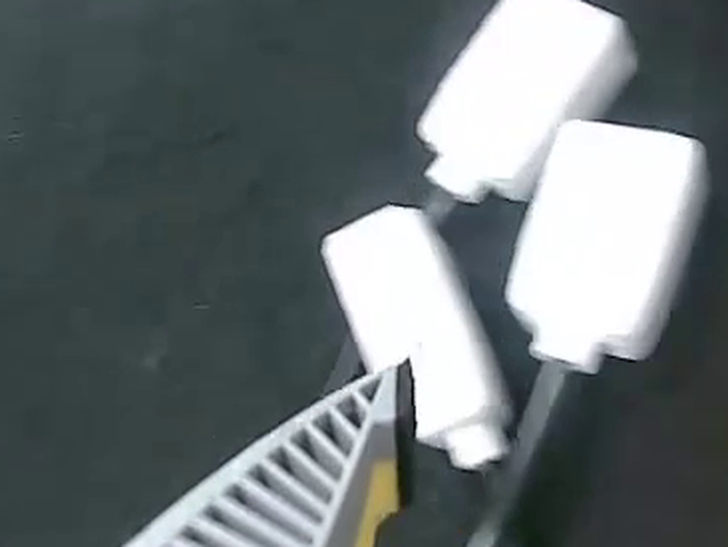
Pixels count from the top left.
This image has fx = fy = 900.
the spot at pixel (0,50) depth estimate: 13.4 inches
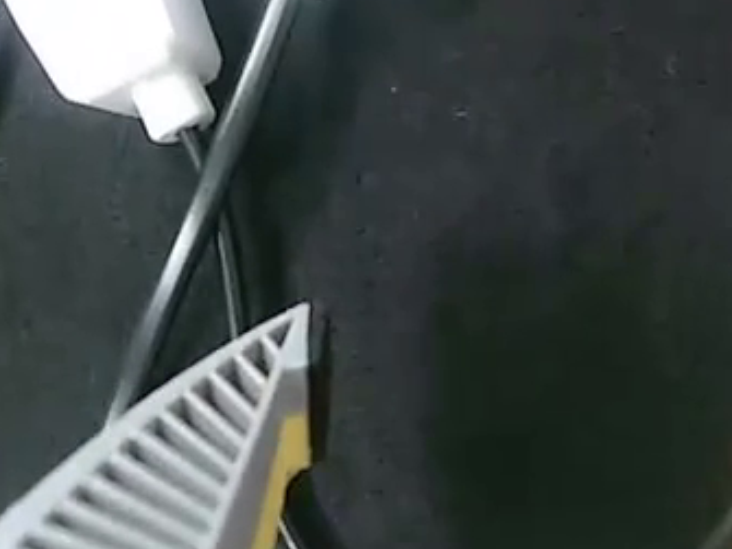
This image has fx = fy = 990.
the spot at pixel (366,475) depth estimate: 5.9 inches
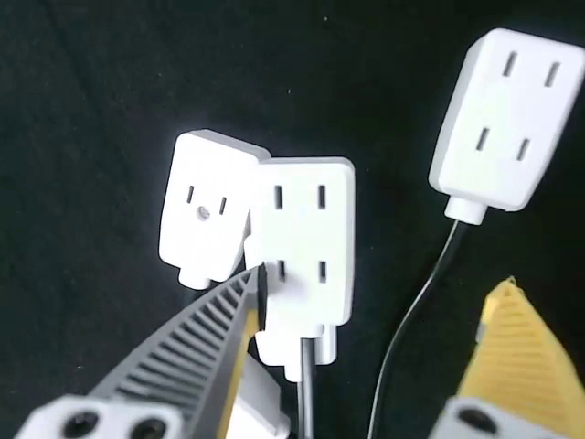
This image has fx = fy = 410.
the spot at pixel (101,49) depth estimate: 6.2 inches
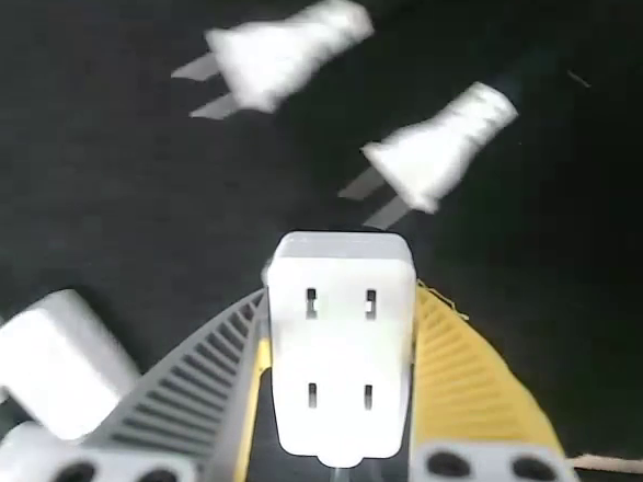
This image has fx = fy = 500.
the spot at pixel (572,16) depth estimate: 5.8 inches
